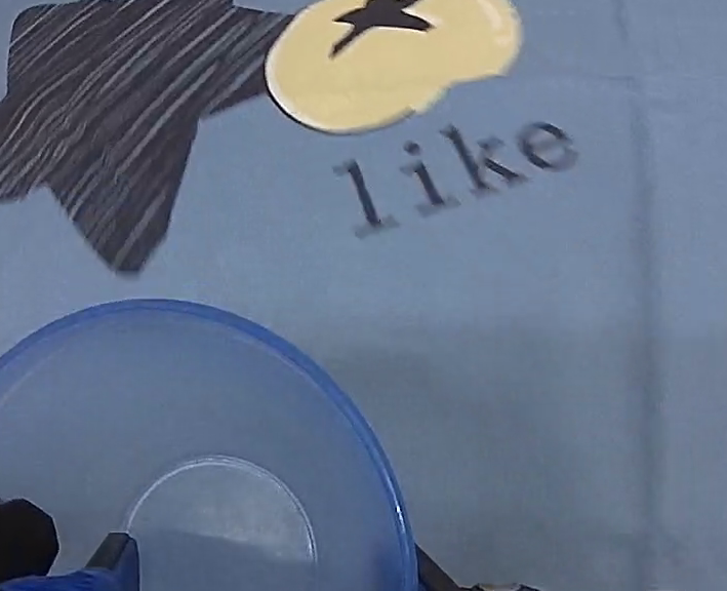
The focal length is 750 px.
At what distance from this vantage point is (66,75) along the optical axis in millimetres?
358

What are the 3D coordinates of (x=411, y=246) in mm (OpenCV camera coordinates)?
(16, -16, 256)

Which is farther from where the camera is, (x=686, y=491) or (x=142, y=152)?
(x=142, y=152)

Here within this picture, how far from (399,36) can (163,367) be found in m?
0.213

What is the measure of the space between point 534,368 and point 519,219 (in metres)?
0.055

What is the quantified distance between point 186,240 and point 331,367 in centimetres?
8.2

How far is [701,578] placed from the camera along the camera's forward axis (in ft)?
0.599

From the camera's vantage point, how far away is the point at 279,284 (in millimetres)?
261

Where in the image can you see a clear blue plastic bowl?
[223,506]

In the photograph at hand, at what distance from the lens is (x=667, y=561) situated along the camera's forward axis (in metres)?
0.187

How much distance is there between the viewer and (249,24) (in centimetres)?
34.1

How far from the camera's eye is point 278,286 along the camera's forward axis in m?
0.260

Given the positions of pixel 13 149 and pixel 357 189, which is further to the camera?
pixel 13 149

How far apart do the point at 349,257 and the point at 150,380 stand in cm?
11.9

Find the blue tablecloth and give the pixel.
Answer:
(675,364)

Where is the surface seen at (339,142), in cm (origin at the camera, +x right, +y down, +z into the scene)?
(-0.8, -5.8, 28.8)

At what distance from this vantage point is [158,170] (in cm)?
30.3

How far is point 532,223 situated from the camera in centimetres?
25.1

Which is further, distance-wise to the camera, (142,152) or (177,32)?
(177,32)
